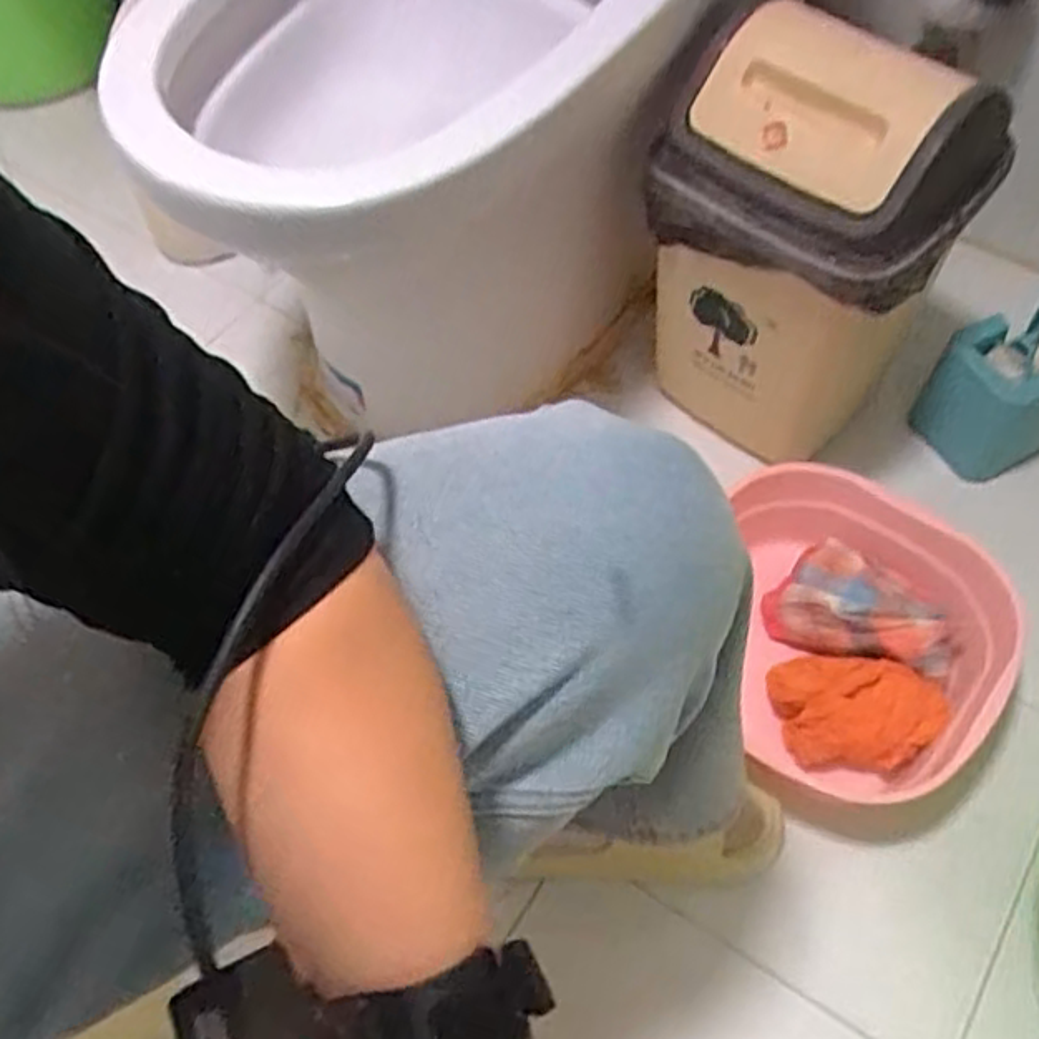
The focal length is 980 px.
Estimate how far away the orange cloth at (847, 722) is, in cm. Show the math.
Opposite edges: (767, 700), (949, 712)
Actual span ≈ 14.7 cm
Apparent span = sqrt((949 - 767)^2 + (712 - 700)^2) = 182 px
Distance from the camera = focal length * actual span / apparent span = 980 * 14.7 / 182 = 79.2 cm
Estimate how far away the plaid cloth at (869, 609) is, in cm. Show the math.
Opposite edges: (760, 601), (954, 641)
Actual span ≈ 16.3 cm
Apparent span = sqrt((954 - 760)^2 + (641 - 601)^2) = 198 px
Distance from the camera = focal length * actual span / apparent span = 980 * 16.3 / 198 = 80.7 cm
